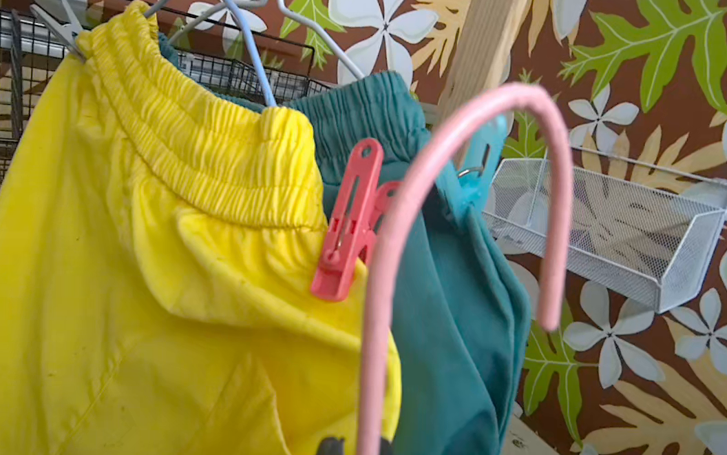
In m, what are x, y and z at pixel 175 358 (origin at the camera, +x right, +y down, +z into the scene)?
(-0.093, 0.060, 0.231)

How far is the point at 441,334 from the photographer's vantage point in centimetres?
17.6

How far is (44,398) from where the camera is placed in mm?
275

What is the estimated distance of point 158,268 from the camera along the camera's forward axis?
210 millimetres

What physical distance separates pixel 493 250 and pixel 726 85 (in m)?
0.59

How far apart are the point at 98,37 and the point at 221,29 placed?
11.76 inches

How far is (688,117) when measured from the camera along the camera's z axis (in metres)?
0.61

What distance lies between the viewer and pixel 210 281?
0.18m

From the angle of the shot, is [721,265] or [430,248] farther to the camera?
[721,265]

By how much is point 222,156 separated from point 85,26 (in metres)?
0.40

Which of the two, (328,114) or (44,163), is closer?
(328,114)

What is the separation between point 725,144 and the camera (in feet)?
1.93

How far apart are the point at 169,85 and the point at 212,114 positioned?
0.177 ft

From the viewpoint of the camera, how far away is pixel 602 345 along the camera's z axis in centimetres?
72.0

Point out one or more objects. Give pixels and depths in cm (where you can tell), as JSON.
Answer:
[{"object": "red-pink clothespin", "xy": [347, 227], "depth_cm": 16.1}, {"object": "pink hanger", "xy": [521, 95]}]

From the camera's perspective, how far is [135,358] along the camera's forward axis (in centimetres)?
25.4

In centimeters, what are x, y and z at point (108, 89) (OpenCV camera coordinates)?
(-15.6, -7.9, 27.6)

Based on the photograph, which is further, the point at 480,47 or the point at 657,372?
the point at 657,372
